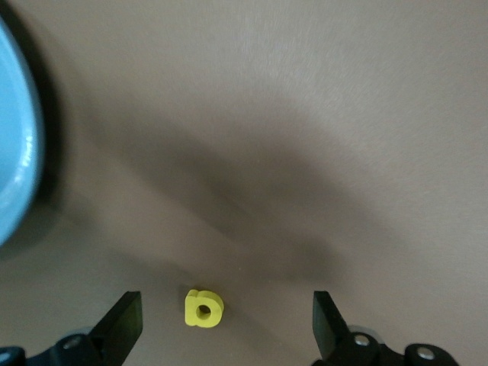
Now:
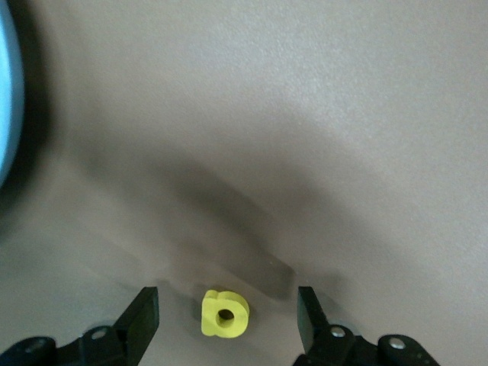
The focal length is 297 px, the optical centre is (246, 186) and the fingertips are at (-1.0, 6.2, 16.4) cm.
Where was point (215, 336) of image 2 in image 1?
[196, 326]
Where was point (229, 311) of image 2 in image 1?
[207, 307]
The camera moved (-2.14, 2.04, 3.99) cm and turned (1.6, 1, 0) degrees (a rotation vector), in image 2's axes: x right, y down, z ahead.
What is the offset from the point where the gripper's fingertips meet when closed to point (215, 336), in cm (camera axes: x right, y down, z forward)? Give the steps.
In image 1: (196, 326)
Lens distortion: small
Corrected for the turn = (196, 326) rotated by (-1.6, -1, 0) degrees = (190, 337)
Shift in x = 190 - 215 = -25 px
Pixels from centre = 190 - 246 = -56 px
Depth = (focal length × move right - pixels from centre × move ahead) / shift = (297 × (-2.14) - (-56) × 3.99) / (-25) = (-635.58 - (-223.44)) / (-25) = -412.14 / (-25) = 16.5 cm
Right of the camera = (x - centre x) × depth / focal length = (215 - 246) × 16.5 / 297 = -1.7 cm
Down from the camera = (y - centre y) × depth / focal length = (336 - 186) × 16.5 / 297 = 8.3 cm
Offset = (right, down, depth) - fingertips = (-1.7, 8.3, 16.5) - (-1.0, 6.2, 16.4) = (-0.7, 2.1, 0.1) cm
Is that point where the fingertips would close? no
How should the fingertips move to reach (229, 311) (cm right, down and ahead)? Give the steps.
In image 1: (207, 307)
Lens distortion: small
Corrected for the turn = (207, 307) rotated by (-1.6, -1, 0) degrees = (201, 317)
Shift in x = 201 - 229 = -28 px
Pixels from centre = 201 - 246 = -45 px
Depth = (focal length × move right - pixels from centre × move ahead) / shift = (297 × (-2.14) - (-45) × 3.99) / (-28) = (-635.58 - (-179.55)) / (-28) = -456.03 / (-28) = 16.3 cm
Right of the camera = (x - centre x) × depth / focal length = (229 - 246) × 16.3 / 297 = -0.9 cm
Down from the camera = (y - centre y) × depth / focal length = (311 - 186) × 16.3 / 297 = 6.9 cm
Offset = (right, down, depth) - fingertips = (-0.9, 6.9, 16.3) - (-1.0, 6.2, 16.4) = (0.1, 0.7, -0.1) cm
Is that point where the fingertips would close? yes
